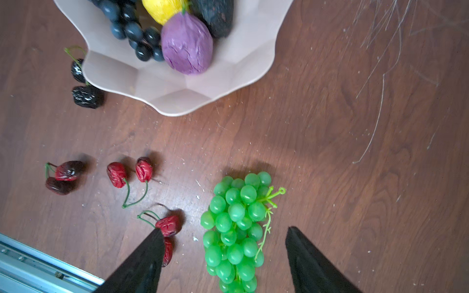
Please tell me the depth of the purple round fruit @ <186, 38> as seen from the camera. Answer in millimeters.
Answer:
It's roughly 173 millimeters from the lens.
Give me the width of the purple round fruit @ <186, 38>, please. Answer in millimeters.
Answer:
I'd say 57 millimeters.
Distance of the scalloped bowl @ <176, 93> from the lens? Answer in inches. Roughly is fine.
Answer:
About 8 inches from the camera.
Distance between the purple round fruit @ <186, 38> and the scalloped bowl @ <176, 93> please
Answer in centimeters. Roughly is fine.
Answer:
6 centimeters or so.
